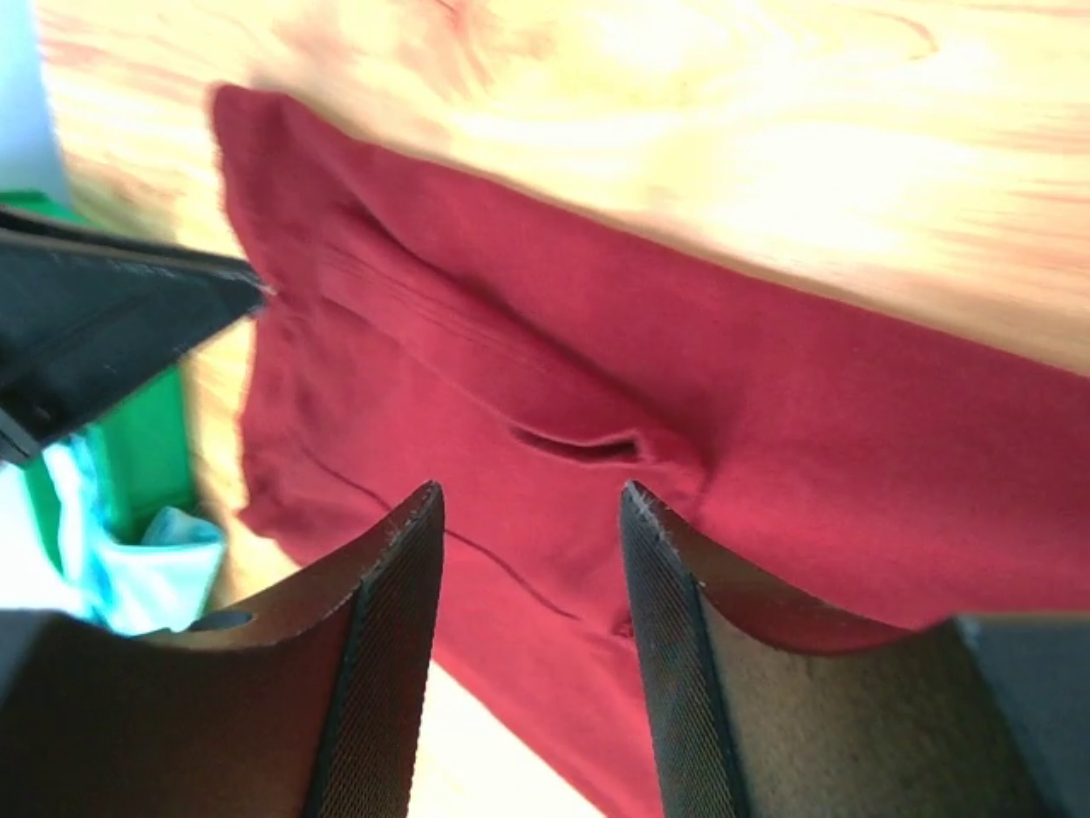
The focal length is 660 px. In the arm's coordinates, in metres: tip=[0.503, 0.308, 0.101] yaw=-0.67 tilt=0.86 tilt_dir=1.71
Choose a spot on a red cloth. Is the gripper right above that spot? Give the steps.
Red cloth: pixel (486, 341)
Spot straight below the gripper: (646, 437)
Gap right in the picture ≈ -0.072 m
Gap up in the picture ≈ 0.015 m
Picture right, in the arm's axes = (cos(yaw), sin(yaw)) = (cos(-0.67), sin(-0.67)) = (0.784, -0.621)
Picture up, in the arm's axes = (-sin(yaw), cos(yaw)) = (0.621, 0.784)
Move = gap right × picture right + gap up × picture up = -0.072 × (0.784, -0.621) + 0.015 × (0.621, 0.784) = (-0.047, 0.056) m
Target = tip + move = (0.503, 0.308) + (-0.047, 0.056) = (0.456, 0.364) m
Distance to move = √((-0.047)² + 0.056²) = 0.073 m
Lined up (within 0.02 m)? 0.073 ≥ 0.02, so no
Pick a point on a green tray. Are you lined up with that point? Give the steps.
Green tray: pixel (138, 442)
Spot straight below the gripper: (646, 437)
Gap right in the picture ≈ -0.383 m
Gap up in the picture ≈ -0.093 m
Picture right, in the arm's axes = (cos(yaw), sin(yaw)) = (cos(-0.67), sin(-0.67)) = (0.784, -0.621)
Picture up, in the arm's axes = (-sin(yaw), cos(yaw)) = (0.621, 0.784)
Move = gap right × picture right + gap up × picture up = -0.383 × (0.784, -0.621) + (-0.093) × (0.621, 0.784) = (-0.358, 0.165) m
Target = tip + move = (0.503, 0.308) + (-0.358, 0.165) = (0.145, 0.473) m
Distance to move = √((-0.358)² + 0.165²) = 0.394 m
Lined up (within 0.02 m)? 0.394 ≥ 0.02, so no
